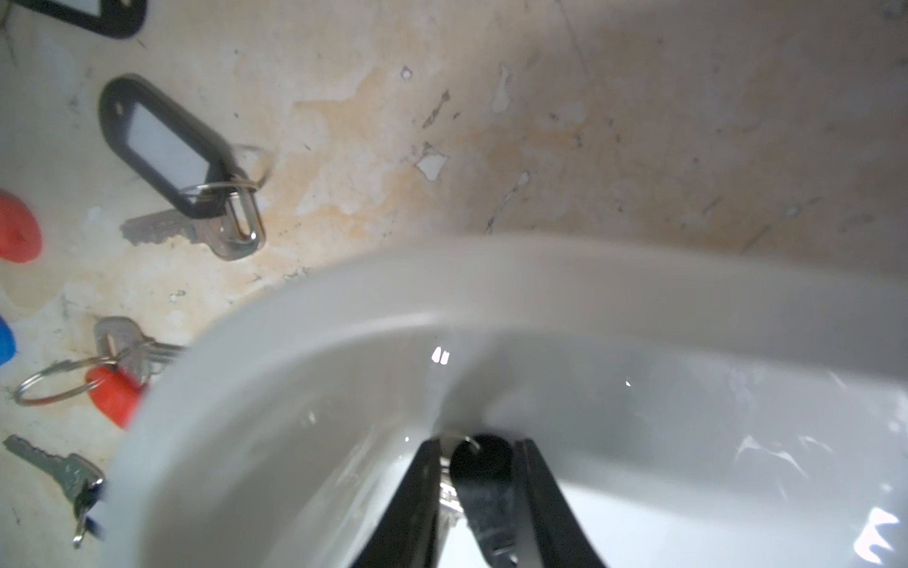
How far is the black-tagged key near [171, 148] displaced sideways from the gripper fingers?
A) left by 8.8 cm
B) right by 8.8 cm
A
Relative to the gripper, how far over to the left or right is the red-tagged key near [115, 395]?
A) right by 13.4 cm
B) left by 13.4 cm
B
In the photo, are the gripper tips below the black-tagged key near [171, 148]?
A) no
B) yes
B
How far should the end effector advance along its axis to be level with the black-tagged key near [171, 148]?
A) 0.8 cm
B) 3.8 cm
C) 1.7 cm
B
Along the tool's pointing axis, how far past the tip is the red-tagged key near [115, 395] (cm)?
2.6 cm
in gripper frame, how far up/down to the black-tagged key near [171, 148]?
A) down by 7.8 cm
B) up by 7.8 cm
B
